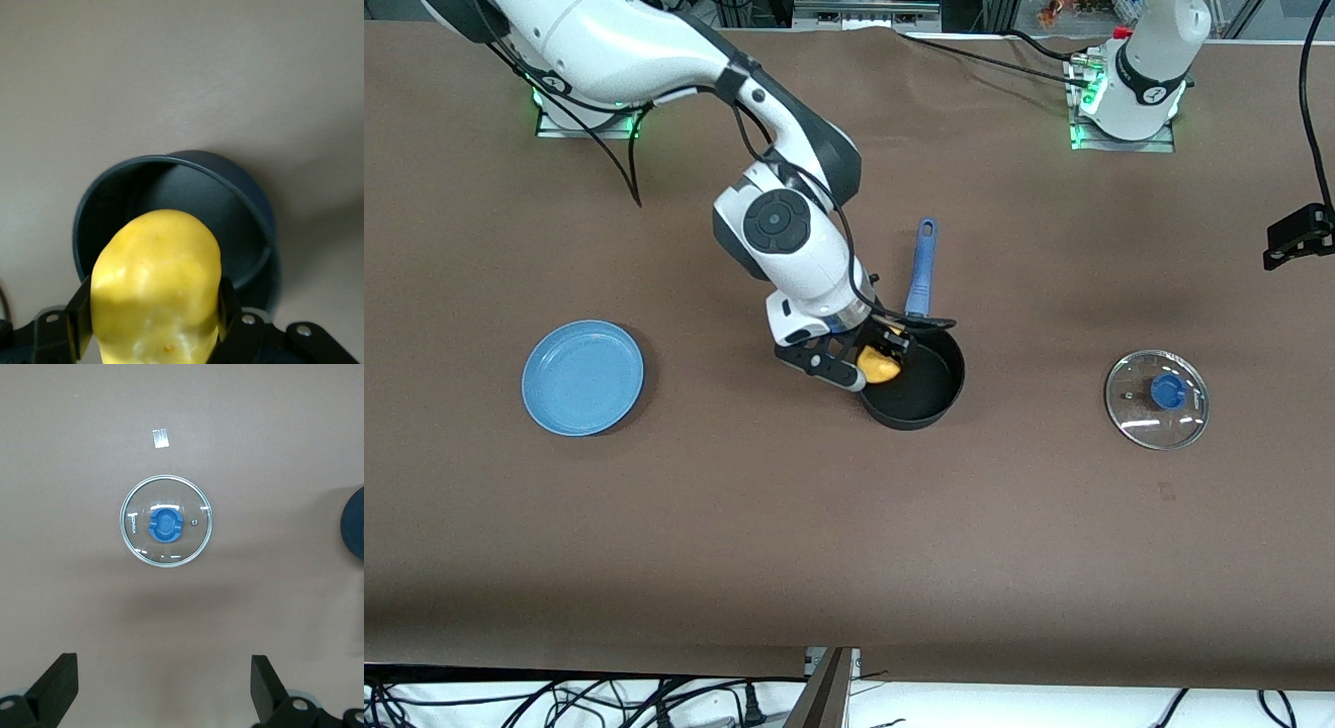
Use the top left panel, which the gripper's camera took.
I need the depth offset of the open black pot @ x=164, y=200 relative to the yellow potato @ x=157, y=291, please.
18.1 centimetres
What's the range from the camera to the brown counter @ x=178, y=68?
28.5 centimetres
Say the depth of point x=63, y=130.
34.9 centimetres
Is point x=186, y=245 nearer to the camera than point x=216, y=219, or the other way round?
point x=186, y=245
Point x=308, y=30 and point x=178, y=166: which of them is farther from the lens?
point x=178, y=166
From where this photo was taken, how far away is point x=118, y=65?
30.7 centimetres
